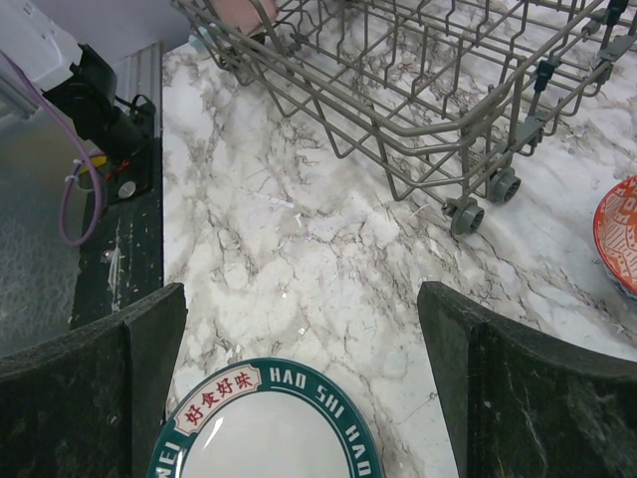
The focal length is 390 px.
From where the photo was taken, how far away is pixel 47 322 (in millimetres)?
481

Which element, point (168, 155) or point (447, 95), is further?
point (168, 155)

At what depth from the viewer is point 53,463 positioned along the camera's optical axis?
73 mm

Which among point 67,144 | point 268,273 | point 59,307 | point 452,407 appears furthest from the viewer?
point 67,144

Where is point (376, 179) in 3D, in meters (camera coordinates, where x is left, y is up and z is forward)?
(-0.063, 0.068, 0.435)

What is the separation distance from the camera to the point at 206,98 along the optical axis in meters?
0.616

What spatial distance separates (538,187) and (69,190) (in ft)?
2.104

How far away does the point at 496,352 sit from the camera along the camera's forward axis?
0.087 m

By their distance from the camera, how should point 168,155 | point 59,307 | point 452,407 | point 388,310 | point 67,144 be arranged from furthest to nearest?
1. point 67,144
2. point 168,155
3. point 59,307
4. point 388,310
5. point 452,407

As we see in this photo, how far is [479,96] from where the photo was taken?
449 millimetres

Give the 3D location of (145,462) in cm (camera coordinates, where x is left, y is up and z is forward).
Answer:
(5.1, -6.4, 11.2)

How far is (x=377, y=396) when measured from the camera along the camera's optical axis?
326 millimetres

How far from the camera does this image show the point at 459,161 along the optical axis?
412mm

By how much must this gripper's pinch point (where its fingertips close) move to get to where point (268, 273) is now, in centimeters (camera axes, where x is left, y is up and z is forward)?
(4.9, -1.6, 27.0)

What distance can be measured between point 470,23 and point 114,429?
0.590 meters

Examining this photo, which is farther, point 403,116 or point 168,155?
point 168,155

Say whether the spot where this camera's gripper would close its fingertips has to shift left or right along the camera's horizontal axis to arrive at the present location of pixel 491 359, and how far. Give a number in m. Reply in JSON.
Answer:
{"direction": "right", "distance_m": 0.046}

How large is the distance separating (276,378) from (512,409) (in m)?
0.281

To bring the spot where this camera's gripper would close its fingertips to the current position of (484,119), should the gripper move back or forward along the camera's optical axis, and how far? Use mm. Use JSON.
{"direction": "forward", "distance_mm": 108}

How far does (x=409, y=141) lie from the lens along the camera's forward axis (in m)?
0.445

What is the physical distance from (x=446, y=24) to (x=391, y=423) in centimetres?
48.3

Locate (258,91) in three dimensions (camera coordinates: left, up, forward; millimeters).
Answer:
(92, 223, 582)

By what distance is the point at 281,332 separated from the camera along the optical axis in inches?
15.01

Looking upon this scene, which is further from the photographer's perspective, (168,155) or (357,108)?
(168,155)

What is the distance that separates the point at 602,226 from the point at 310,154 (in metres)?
0.312

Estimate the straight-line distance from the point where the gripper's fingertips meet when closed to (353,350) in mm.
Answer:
220

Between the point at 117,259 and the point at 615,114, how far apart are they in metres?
0.584
